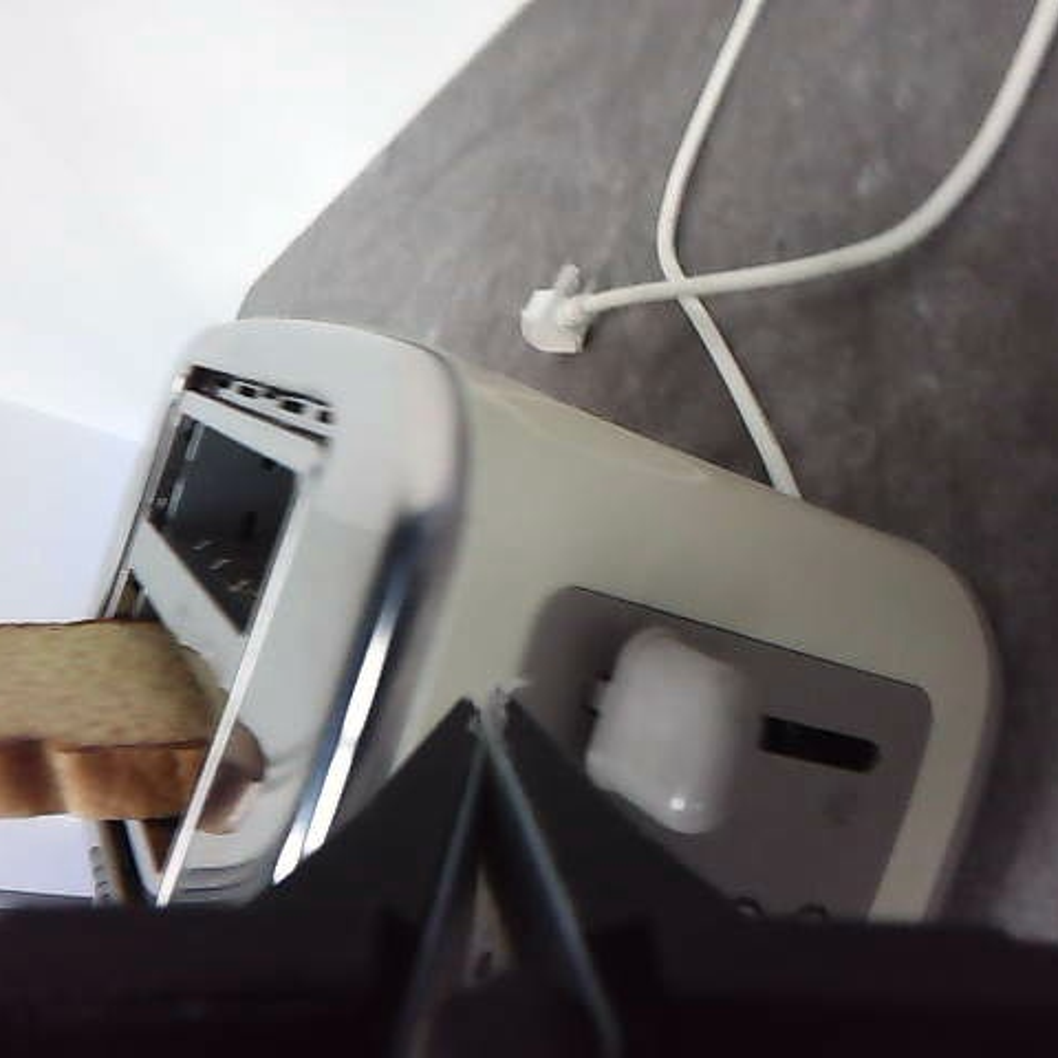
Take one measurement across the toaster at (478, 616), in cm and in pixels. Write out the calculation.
True size ≈ 26.7 cm
Opposite edges: (105, 609), (984, 627)
Apparent size = √((984 − 105)² + (627 − 609)²) = 879 px
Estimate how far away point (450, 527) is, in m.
0.166
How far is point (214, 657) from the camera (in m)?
0.223
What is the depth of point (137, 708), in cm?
25.3
